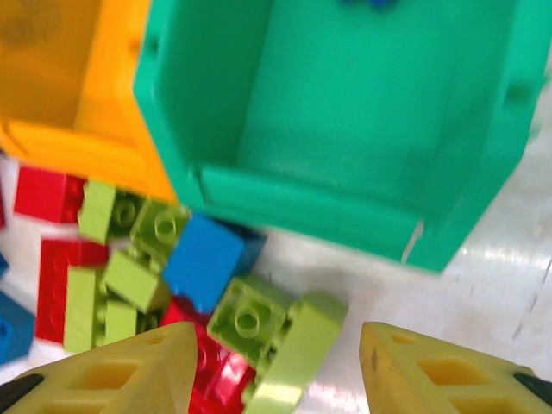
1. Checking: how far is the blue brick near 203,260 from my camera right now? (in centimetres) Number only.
16.5
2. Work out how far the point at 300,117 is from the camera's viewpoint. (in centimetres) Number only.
17.8
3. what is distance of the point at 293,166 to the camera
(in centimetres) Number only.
17.9
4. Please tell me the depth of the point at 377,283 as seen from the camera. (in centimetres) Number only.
17.0
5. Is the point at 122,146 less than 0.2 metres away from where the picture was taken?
yes
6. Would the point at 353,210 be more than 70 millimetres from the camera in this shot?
yes
